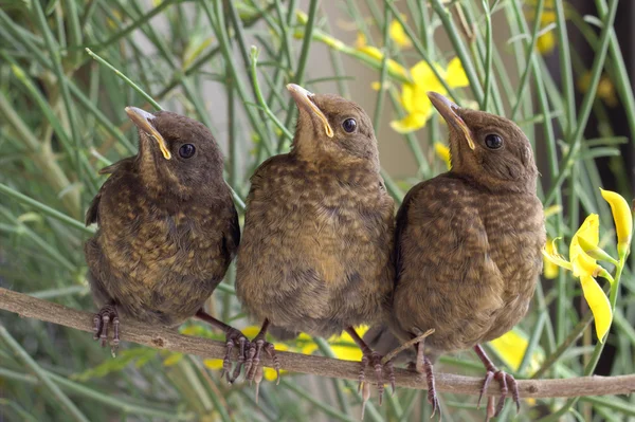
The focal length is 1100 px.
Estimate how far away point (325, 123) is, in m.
0.416
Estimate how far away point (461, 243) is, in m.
0.419
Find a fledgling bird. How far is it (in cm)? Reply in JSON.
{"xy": [471, 244], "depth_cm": 41.9}
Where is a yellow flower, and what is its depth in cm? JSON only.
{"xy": [586, 272], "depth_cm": 37.9}
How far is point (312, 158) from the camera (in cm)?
42.4
